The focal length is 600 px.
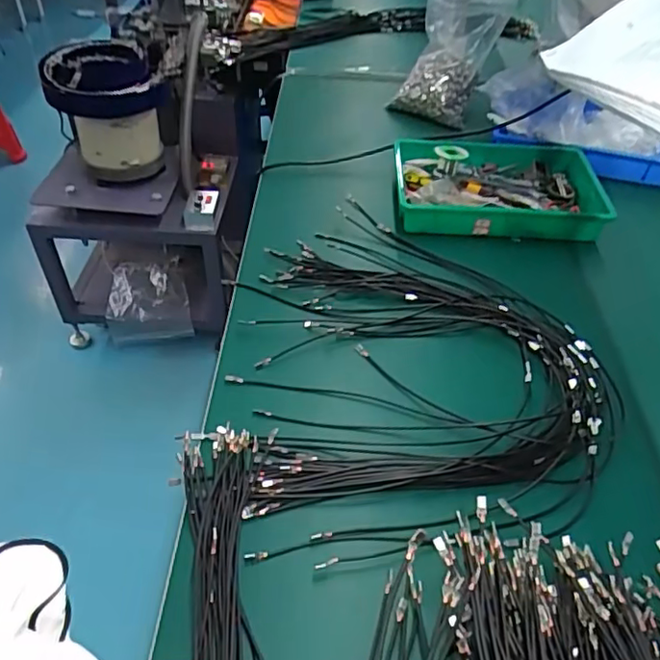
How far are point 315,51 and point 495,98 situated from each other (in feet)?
1.828

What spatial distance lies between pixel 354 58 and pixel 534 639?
56.44 inches

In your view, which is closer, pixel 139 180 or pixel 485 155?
pixel 485 155

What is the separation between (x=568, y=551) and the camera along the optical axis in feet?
1.912

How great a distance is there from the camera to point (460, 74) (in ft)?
4.071

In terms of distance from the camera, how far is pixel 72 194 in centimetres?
146.7

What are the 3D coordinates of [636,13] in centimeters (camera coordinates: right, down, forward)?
(25.3, -26.1, 49.4)

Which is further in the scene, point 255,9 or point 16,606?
point 255,9

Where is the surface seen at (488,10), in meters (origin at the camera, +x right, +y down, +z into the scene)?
(0.302, -0.611, 1.141)

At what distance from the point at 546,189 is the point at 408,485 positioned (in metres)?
0.677

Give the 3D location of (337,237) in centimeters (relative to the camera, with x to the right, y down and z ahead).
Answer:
(1.2, -15.8, 101.5)

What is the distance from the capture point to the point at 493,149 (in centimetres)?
113.1

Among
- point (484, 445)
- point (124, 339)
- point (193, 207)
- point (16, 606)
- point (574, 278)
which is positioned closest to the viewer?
point (16, 606)

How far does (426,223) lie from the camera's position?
1.020 m

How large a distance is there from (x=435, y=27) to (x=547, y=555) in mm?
1080

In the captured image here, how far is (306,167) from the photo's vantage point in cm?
114.9

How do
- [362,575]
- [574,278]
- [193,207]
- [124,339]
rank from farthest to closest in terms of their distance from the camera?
[124,339] → [193,207] → [574,278] → [362,575]

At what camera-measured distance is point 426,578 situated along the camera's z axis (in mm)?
616

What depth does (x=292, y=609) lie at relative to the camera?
2.039 ft

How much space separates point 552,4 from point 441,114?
0.359m

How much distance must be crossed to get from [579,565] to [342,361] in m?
0.378

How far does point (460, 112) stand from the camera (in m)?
1.259

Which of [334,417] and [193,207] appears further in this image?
[193,207]
